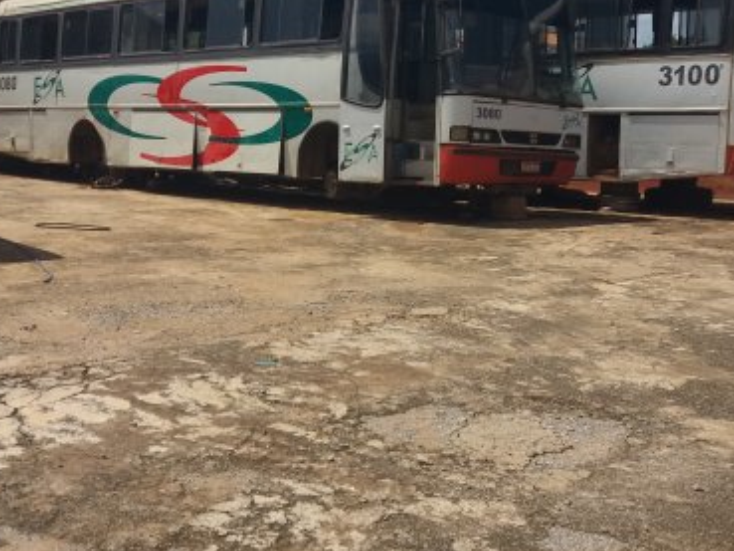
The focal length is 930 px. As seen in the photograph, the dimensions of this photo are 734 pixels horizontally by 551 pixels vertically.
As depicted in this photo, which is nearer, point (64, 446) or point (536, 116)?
point (64, 446)

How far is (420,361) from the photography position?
4.68 meters

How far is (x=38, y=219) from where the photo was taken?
1018 centimetres

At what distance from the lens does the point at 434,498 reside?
9.93ft

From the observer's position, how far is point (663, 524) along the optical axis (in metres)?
2.90

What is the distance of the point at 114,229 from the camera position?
9578 millimetres

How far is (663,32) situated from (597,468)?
409 inches

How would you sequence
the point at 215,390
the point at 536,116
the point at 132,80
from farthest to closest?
the point at 132,80, the point at 536,116, the point at 215,390

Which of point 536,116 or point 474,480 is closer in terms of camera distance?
point 474,480

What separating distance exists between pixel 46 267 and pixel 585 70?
880cm

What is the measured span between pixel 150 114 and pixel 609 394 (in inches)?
442

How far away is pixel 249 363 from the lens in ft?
14.7

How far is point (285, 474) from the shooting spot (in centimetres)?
315

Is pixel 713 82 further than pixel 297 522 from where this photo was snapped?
Yes

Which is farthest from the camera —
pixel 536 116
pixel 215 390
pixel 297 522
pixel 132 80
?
pixel 132 80

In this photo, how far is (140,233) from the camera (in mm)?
9348

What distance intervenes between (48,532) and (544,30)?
32.7 feet

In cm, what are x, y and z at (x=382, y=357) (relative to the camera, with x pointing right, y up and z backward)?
(8, -41, -472)

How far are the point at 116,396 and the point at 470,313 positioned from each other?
267cm

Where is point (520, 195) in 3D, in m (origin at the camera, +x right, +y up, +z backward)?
(1.95, 1.01, -11.86)

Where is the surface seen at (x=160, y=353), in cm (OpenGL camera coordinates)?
(-102, -38, -458)

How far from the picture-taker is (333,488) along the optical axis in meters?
3.06

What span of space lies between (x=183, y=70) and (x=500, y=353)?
32.0 feet
